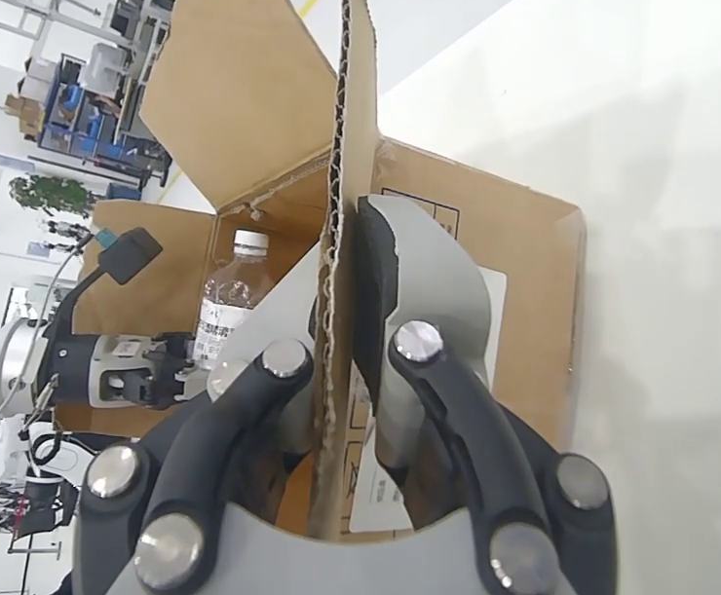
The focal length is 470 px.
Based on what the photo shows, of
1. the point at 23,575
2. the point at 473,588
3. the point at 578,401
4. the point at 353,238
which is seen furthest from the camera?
the point at 23,575

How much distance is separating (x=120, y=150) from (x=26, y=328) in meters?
5.790

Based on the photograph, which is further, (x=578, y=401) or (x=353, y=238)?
(x=578, y=401)

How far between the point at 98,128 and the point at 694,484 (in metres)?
6.396

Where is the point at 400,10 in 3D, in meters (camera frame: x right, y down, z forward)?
(0.143, -1.085, 1.647)

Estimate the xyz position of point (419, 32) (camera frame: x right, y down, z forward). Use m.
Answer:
(0.197, -0.927, 1.539)

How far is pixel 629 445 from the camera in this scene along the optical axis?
26.0 centimetres

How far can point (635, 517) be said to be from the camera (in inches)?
10.04

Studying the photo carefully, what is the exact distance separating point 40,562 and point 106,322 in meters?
6.617

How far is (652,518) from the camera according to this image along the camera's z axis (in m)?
0.248

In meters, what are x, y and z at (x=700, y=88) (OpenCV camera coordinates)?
(0.187, -0.114, 0.238)

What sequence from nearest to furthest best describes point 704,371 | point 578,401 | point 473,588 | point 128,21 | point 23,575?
1. point 473,588
2. point 704,371
3. point 578,401
4. point 128,21
5. point 23,575

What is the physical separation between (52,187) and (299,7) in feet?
16.027

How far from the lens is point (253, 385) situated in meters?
0.085

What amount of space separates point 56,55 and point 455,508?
7025 millimetres

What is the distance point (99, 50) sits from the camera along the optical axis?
4735mm

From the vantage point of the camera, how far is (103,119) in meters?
5.240

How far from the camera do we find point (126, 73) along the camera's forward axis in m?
4.788

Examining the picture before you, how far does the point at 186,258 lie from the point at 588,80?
0.356 metres

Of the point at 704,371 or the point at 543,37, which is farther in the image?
the point at 543,37

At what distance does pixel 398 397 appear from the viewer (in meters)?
0.087

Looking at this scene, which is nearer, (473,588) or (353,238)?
(473,588)

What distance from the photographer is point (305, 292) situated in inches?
4.31
